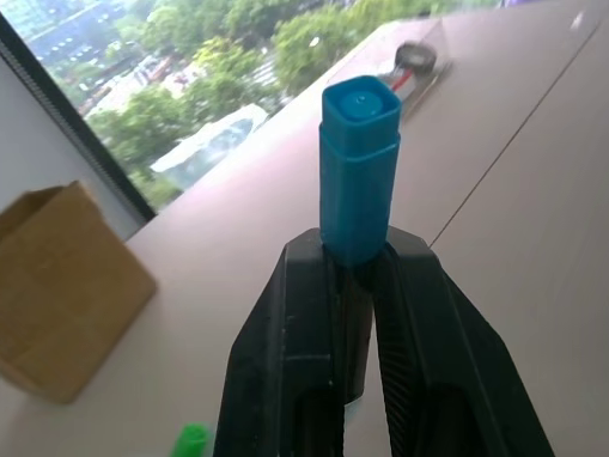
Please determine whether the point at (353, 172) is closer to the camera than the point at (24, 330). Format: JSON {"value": true}
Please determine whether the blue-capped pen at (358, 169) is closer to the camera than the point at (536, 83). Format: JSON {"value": true}
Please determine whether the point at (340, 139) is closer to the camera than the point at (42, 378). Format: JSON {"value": true}
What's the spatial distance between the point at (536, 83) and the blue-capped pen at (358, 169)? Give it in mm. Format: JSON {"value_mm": 422}
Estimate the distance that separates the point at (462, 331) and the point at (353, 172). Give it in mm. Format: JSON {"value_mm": 28}
